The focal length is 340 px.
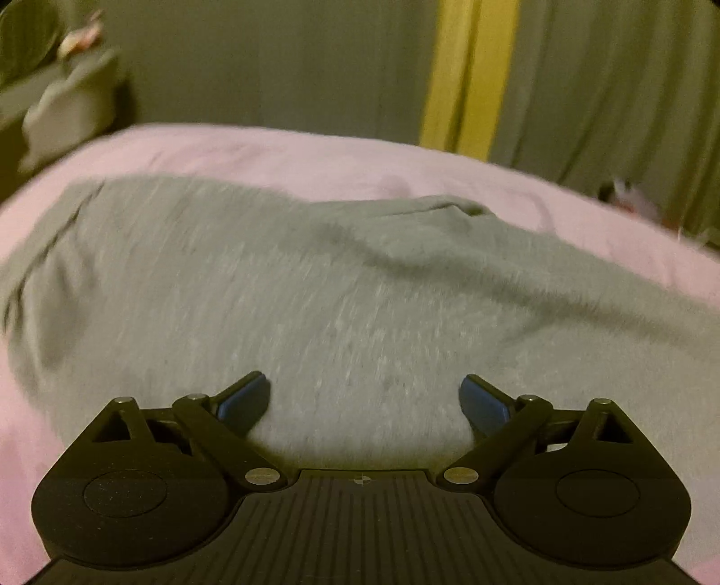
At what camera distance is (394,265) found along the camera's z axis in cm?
20.3

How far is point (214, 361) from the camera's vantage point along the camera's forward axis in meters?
0.156

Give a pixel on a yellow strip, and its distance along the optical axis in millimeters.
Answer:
(468, 77), 836 millimeters

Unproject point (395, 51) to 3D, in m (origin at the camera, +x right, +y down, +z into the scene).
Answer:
(0.103, -0.756, 0.819)

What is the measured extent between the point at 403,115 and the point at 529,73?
43.5cm

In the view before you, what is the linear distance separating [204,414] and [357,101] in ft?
3.620

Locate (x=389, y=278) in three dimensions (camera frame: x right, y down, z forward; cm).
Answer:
(1.6, -1.3, 20.0)

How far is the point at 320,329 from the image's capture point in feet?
0.585

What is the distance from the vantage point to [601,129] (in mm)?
820

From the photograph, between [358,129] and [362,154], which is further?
[358,129]

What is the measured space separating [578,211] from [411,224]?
0.262 m

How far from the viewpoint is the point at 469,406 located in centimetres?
13.6

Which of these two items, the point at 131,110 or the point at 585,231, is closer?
the point at 585,231

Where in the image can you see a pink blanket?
[279, 149]

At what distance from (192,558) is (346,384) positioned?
12.5 centimetres

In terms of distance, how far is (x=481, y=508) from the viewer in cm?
5.1

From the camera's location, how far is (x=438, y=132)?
972 millimetres

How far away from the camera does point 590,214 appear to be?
1.121ft

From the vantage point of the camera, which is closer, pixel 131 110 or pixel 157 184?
pixel 157 184
